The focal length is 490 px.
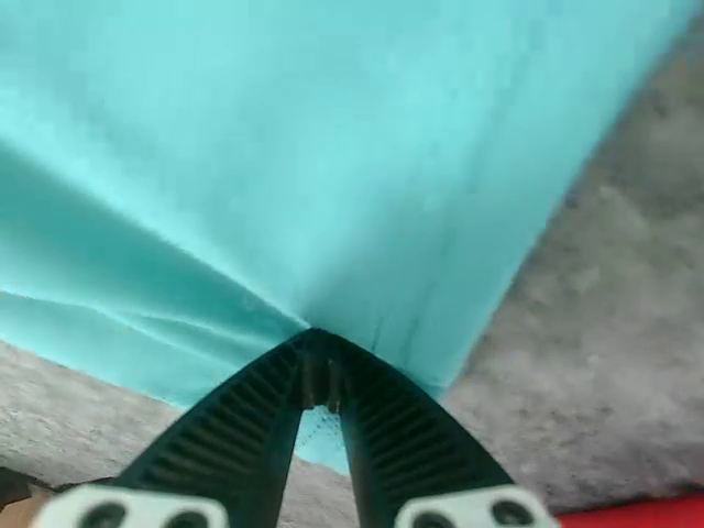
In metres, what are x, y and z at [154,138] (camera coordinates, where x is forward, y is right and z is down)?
(0.092, -0.038, -0.023)

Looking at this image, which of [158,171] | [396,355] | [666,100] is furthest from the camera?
[396,355]

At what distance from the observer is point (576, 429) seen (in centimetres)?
12.9

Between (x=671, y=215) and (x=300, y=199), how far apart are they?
6.4 cm

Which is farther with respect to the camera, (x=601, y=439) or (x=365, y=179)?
(x=601, y=439)

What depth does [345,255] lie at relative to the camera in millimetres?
101

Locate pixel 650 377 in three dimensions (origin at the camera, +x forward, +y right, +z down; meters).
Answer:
(0.109, 0.063, 0.025)

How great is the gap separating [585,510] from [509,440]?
45mm

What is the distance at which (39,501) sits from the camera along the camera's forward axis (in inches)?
10.69

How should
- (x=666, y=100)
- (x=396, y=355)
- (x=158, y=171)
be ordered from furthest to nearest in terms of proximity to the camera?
(x=396, y=355) → (x=158, y=171) → (x=666, y=100)

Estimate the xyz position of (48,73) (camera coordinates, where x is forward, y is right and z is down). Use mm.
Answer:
(89, -56, -34)

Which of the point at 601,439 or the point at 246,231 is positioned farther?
the point at 601,439

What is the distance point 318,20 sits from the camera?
0.073 metres

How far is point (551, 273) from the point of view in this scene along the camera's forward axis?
95mm

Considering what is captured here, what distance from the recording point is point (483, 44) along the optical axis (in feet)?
0.235

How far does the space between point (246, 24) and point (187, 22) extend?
1.0 centimetres

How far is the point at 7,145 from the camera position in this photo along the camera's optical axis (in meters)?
0.099

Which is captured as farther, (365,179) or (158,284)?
(158,284)

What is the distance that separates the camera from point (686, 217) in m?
0.081

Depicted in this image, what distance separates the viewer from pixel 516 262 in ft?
0.307

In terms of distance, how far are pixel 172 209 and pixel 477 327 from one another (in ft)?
0.228

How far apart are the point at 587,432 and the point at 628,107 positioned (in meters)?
0.090

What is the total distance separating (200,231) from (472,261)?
0.186 feet
